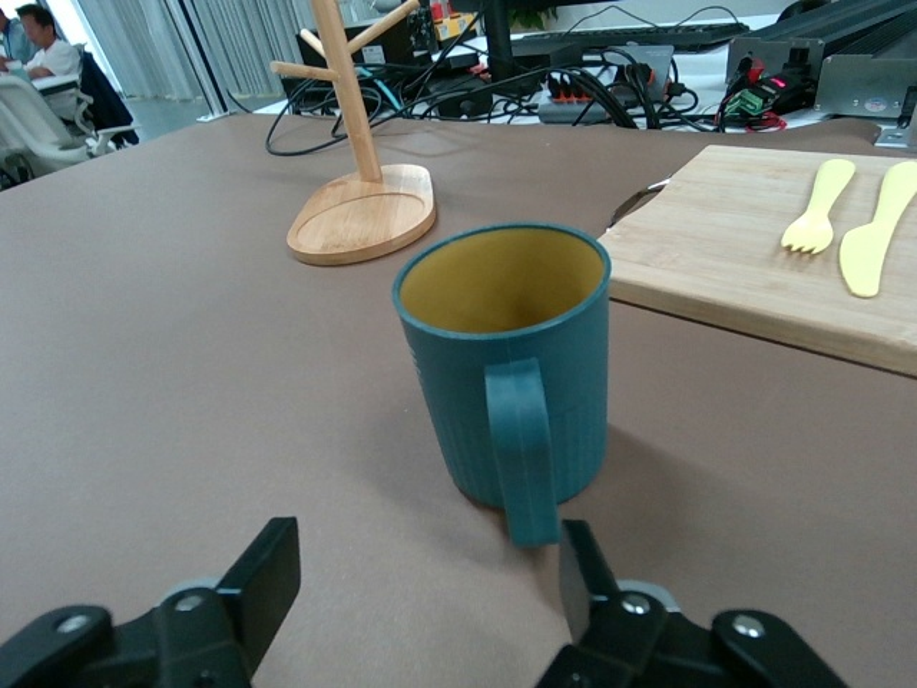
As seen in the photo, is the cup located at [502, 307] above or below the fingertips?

above

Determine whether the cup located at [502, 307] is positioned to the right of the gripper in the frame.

yes

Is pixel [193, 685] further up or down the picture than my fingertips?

down

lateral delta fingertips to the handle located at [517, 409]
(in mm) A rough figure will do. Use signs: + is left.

-27

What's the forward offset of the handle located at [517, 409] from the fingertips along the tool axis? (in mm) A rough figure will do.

10

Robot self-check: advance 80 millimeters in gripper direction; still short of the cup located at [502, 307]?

yes

